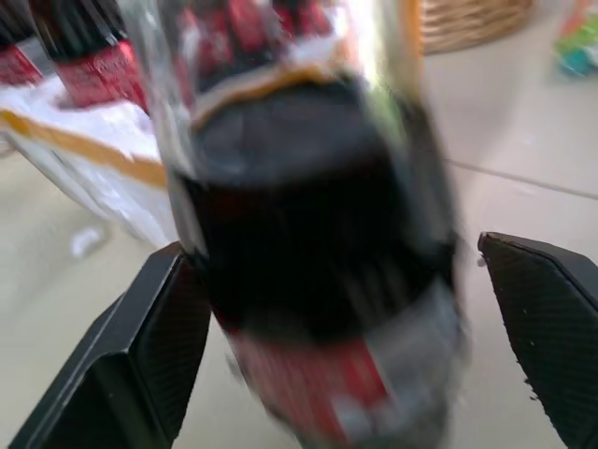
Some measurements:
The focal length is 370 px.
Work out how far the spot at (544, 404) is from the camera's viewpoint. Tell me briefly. Roughly 71mm.
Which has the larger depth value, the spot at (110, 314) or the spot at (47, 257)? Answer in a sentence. The farther one is the spot at (47, 257).
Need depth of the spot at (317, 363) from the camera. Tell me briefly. Depth: 69mm.
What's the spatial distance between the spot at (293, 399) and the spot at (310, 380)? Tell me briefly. Roughly 9mm.
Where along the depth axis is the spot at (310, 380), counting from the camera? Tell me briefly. About 71mm.
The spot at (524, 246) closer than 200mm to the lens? yes
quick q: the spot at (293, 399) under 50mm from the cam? no
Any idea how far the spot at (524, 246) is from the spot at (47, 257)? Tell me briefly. About 295mm, straight-line.
